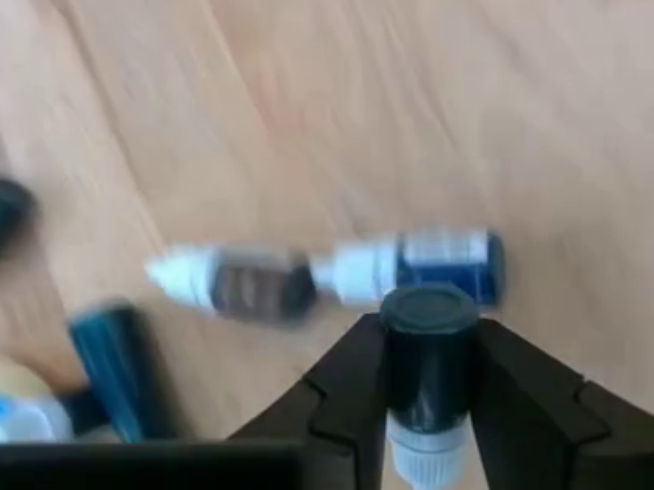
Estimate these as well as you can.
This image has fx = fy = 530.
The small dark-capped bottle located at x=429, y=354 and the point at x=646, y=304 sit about 68 millimeters from each other.
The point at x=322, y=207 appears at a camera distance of 156 millimeters.
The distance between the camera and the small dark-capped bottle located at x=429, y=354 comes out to 90 millimeters.
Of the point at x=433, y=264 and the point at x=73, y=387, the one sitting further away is the point at x=73, y=387.
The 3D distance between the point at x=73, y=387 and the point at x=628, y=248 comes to 187 millimeters.
